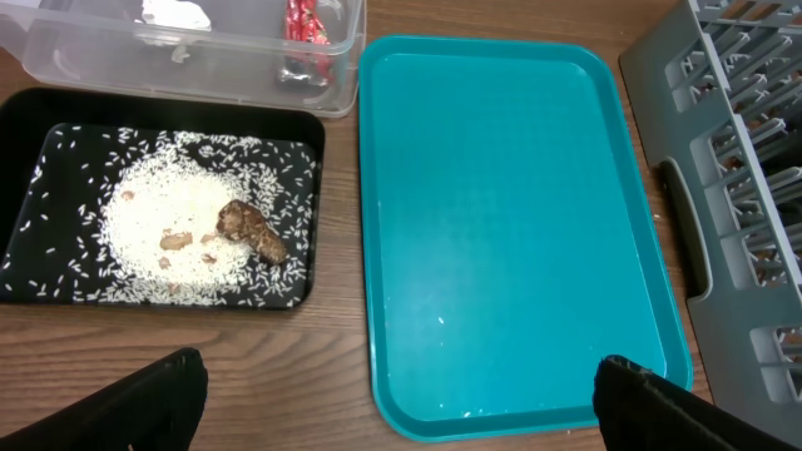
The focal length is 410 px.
[request] What distance separates the teal tray at (501,252) from the camera? Reply in plain English.
[reply] It's about 40.3 centimetres away.
[request] Looking at the brown scrap at (252,228), how wide is it? Reply in plain English.
[reply] Around 2.8 centimetres across.
[request] How far does the teal tray at (501,252) sit from the rice at (164,232)? Reply in plain English.
[reply] About 31.2 centimetres.
[request] how far the red wrapper at (303,19) from the brown scrap at (252,228)
Reply in plain English.
[reply] About 23.0 centimetres, straight-line.
